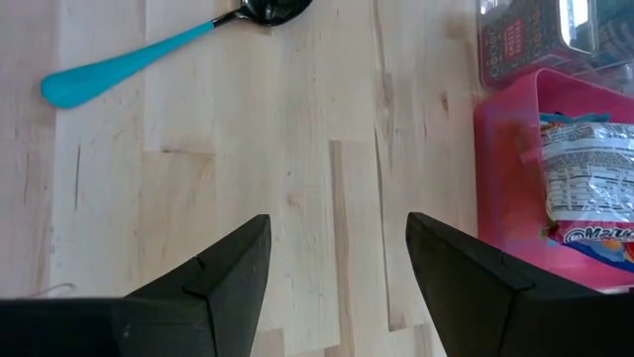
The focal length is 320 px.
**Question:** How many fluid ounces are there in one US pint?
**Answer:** There are 16 US fluid ounces in one US pint.

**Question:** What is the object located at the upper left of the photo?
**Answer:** It is a utensil, apparently a spoon or ladle, with a teal handle and a black head.

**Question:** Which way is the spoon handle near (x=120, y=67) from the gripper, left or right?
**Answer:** Left.

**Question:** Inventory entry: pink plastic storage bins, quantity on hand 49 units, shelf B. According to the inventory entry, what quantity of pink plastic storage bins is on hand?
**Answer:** 49 units.

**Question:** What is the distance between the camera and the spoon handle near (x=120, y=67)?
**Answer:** 204 millimeters.

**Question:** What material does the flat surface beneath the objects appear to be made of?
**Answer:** The surface appears to be made of light-colored wood.

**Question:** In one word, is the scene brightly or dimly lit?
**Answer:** Brightly.

